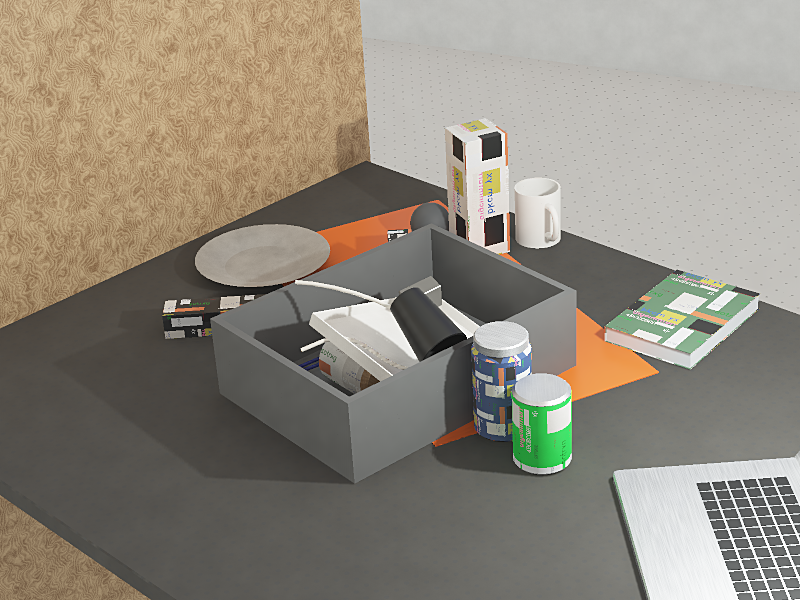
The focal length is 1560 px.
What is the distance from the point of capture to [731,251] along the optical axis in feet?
13.42

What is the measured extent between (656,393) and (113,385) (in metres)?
0.76

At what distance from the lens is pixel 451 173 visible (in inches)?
96.52

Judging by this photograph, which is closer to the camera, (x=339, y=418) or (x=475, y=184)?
(x=339, y=418)

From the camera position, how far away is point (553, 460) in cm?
195.1

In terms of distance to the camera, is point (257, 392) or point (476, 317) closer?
point (257, 392)

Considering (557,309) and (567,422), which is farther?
(557,309)

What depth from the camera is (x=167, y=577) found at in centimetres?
182.8

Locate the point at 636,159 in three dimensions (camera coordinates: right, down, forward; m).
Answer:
(0.702, -0.417, 4.631)

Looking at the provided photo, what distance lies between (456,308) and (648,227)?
199.6cm

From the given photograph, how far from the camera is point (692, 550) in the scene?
1.80 m

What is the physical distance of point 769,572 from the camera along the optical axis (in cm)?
175.7

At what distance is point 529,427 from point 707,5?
11.132ft

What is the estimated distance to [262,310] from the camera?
215.8 cm

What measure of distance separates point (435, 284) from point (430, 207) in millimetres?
341

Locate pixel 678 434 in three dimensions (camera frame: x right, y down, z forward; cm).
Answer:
(36.2, 17.5, 202.8)

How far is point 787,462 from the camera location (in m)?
1.94
